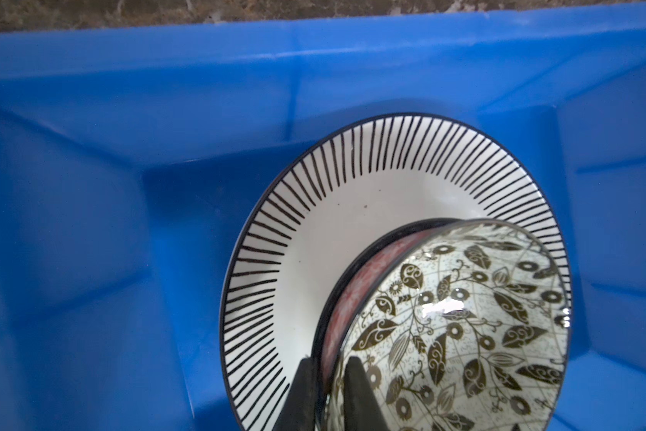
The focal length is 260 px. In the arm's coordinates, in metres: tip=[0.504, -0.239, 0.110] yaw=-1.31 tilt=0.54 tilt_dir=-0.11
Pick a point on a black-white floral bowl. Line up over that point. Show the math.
Black-white floral bowl: pixel (463, 314)
Going straight down, the gripper lands at: (327, 375)
Error right in the picture ≈ 0.081 m
Error up in the picture ≈ 0.007 m
Picture right, in the arm's axes = (cos(yaw), sin(yaw)) = (cos(-1.31), sin(-1.31)) = (0.258, -0.966)
Picture up, in the arm's axes = (-sin(yaw), cos(yaw)) = (0.966, 0.258)
Move = error right · picture right + error up · picture up = 0.081 · (0.258, -0.966) + 0.007 · (0.966, 0.258) = (0.028, -0.076) m
New position = tip + move = (0.504, -0.239) + (0.028, -0.076) = (0.532, -0.315) m
Length of the move = √(0.028² + (-0.076)²) = 0.081 m
Already lined up (within 0.02 m)? 0.081 ≥ 0.02, so no
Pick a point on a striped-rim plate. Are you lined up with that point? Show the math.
Striped-rim plate: pixel (343, 195)
Going straight down, the gripper lands at: (327, 375)
Error right in the picture ≈ 0.021 m
Error up in the picture ≈ 0.070 m
Picture right, in the arm's axes = (cos(yaw), sin(yaw)) = (cos(-1.31), sin(-1.31)) = (0.258, -0.966)
Picture up, in the arm's axes = (-sin(yaw), cos(yaw)) = (0.966, 0.258)
Move = error right · picture right + error up · picture up = 0.021 · (0.258, -0.966) + 0.070 · (0.966, 0.258) = (0.073, -0.002) m
New position = tip + move = (0.504, -0.239) + (0.073, -0.002) = (0.577, -0.241) m
Length of the move = √(0.073² + (-0.002)²) = 0.073 m
Lined up (within 0.02 m)? 0.073 ≥ 0.02, so no
